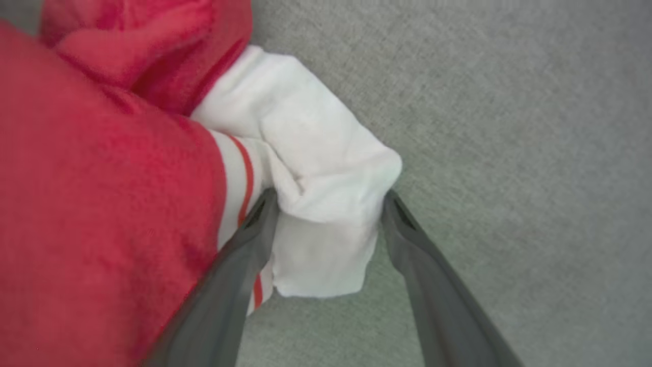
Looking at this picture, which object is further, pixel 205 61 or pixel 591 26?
pixel 591 26

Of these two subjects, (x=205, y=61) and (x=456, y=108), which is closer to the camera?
(x=205, y=61)

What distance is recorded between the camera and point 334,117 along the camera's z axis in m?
0.088

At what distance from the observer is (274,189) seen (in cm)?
9.5

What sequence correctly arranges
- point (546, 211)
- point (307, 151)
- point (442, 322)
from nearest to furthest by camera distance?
point (442, 322) < point (307, 151) < point (546, 211)

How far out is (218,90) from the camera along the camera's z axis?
7.8cm

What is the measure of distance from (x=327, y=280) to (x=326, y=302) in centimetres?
1.3

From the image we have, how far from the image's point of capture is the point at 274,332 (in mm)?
107

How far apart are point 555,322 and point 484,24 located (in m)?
0.151

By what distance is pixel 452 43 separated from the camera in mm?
92

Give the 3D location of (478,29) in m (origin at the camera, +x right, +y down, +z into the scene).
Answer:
(0.059, -0.058, 0.093)

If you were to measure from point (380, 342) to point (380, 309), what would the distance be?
1.8cm

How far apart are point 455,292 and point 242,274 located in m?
0.058

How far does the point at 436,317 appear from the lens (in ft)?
0.199

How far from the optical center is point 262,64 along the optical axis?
80 mm

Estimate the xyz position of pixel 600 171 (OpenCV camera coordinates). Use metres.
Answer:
(0.131, -0.005, 0.111)

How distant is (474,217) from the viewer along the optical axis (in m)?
0.106

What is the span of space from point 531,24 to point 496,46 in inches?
0.73

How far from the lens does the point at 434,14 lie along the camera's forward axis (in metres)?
0.090

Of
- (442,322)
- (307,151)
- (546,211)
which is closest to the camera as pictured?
(442,322)

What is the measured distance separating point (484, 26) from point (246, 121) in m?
0.097

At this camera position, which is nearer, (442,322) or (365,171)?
(442,322)

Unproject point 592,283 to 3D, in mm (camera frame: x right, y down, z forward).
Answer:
(141, 54, 122)
